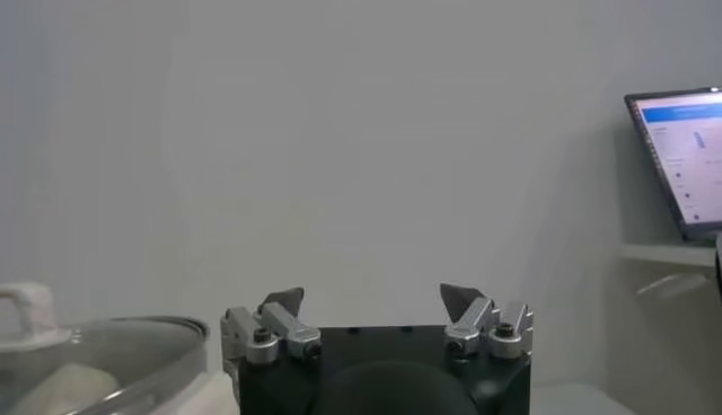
How far off is the surface at <342, 142> from whoever took this picture? A rough figure will do.
611 millimetres

How far apart, point to point, are the surface at <474, 199> and the surface at <342, 142>? A rough figure will do.
237 millimetres

depth of the surface at <241, 228>
A rough figure will do.
616 millimetres

What is the depth value of the surface at <700, 34>? A rough figure will do.
640 millimetres

Depth reading at the surface at <589, 243>? A rough figure will do.
619 millimetres

Where along the depth axis is the surface at <181, 281>, counting from the camera? A rough figure will do.
614 millimetres

Please report the distance between the lens and the surface at <32, 49>. A rough figure will do.
596 millimetres

Between the surface at <700, 34> and the surface at <589, 243>, what's the distance? A rough figure will do.
415 millimetres

